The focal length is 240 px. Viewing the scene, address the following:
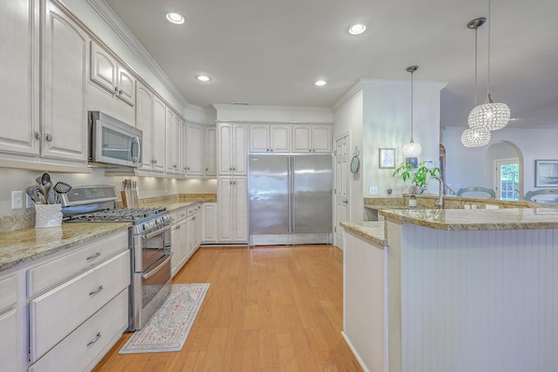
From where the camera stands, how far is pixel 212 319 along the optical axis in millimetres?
2052

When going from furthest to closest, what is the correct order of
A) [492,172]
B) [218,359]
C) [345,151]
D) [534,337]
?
[492,172]
[345,151]
[218,359]
[534,337]

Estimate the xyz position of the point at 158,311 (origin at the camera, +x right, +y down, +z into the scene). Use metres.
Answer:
(-1.12, 1.15, 2.14)

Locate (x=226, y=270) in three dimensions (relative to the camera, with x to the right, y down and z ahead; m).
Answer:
(-0.73, 1.16, 3.23)

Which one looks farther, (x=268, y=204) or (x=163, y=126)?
(x=268, y=204)

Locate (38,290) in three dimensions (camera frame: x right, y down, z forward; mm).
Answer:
(-1086, 470, 1031)

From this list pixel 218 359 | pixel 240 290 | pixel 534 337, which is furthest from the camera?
pixel 240 290

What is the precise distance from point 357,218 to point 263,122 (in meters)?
2.38

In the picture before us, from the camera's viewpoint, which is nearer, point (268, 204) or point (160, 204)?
point (160, 204)

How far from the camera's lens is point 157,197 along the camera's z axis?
11.7 ft

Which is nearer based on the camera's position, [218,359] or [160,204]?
[218,359]

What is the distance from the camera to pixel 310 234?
4.49 metres

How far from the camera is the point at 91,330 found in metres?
1.38

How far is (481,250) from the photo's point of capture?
120 centimetres

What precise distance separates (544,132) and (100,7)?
9.98 metres

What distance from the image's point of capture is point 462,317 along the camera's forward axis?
121 centimetres

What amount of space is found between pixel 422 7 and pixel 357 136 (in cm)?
174

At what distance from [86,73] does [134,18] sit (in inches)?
28.0

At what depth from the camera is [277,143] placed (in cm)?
445

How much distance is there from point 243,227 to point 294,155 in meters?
1.64

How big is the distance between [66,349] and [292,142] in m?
3.91

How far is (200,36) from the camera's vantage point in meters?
2.31

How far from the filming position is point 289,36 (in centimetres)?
233
